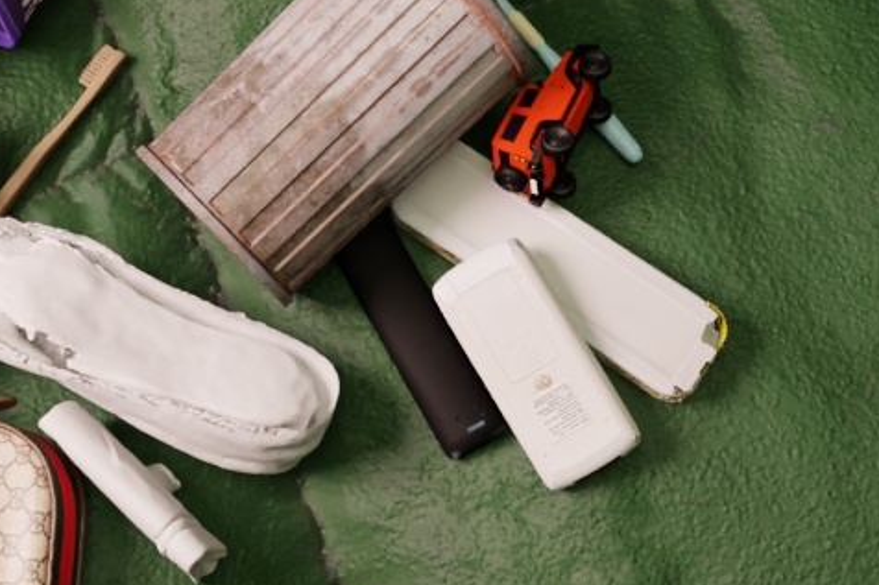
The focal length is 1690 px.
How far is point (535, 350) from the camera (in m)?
0.94
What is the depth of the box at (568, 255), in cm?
98.6
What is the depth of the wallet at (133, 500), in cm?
91.1
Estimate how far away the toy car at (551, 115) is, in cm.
98.2
